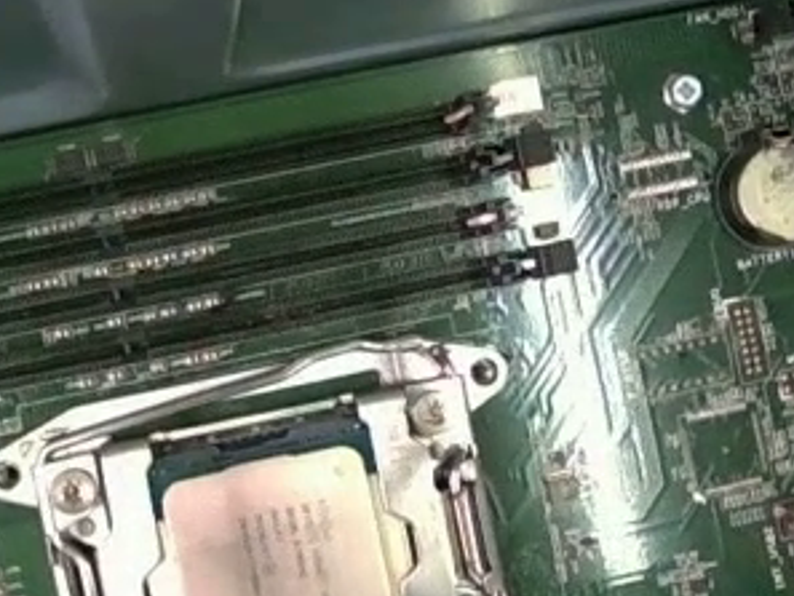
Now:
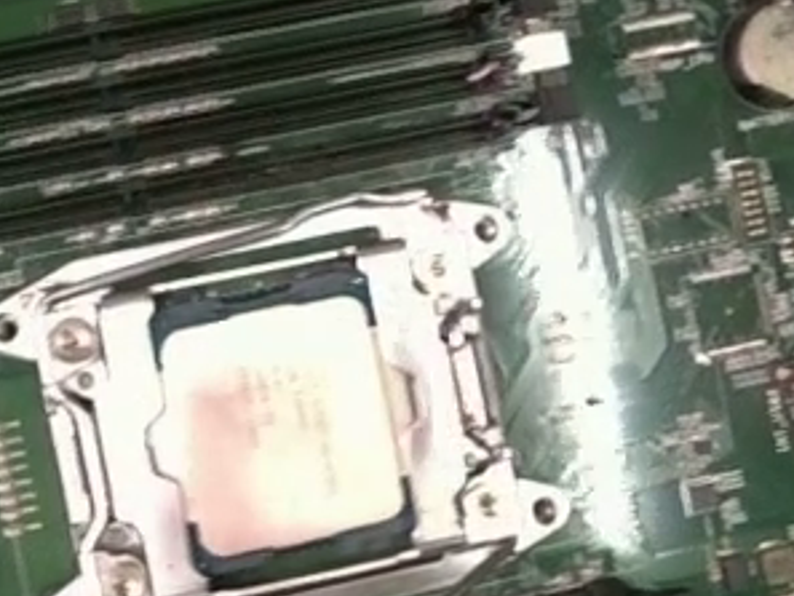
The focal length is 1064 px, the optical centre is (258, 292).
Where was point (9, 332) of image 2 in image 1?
[10, 479]
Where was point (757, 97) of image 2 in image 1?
[755, 237]
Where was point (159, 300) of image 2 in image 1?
[158, 448]
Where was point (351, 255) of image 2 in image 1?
[349, 401]
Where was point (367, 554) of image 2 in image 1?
out of view
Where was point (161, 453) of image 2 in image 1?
out of view
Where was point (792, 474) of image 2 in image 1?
out of view
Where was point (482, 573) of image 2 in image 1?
out of view
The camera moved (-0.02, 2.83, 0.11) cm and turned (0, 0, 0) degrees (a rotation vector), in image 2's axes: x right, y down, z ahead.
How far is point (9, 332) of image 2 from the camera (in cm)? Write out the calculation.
Same point in image 1: (10, 479)
Lens distortion: small
Corrected for the turn = (10, 479) rotated by (0, 0, 0) degrees = (10, 479)
Parallax in y = 479 - 332 = 147 px
Pixels from centre = 479 - 292 = 187 px
Depth = (focal length * move down - pixels from centre * move ahead) / parallax = (1064 * 2.83 - 187 * 0.11) / 147 = (3011.12 - 20.57) / 147 = 2990.55 / 147 = 20.3 cm
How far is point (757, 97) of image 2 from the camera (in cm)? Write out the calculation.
Same point in image 1: (755, 237)
Lens distortion: small
Corrected for the turn = (755, 237) rotated by (0, 0, 0) degrees = (755, 237)
Parallax in y = 237 - 97 = 140 px
Pixels from centre = 237 - 292 = -55 px
Depth = (focal length * move down - pixels from centre * move ahead) / parallax = (1064 * 2.83 - (-55) * 0.11) / 140 = (3011.12 - (-6.05)) / 140 = 3017.17 / 140 = 21.6 cm
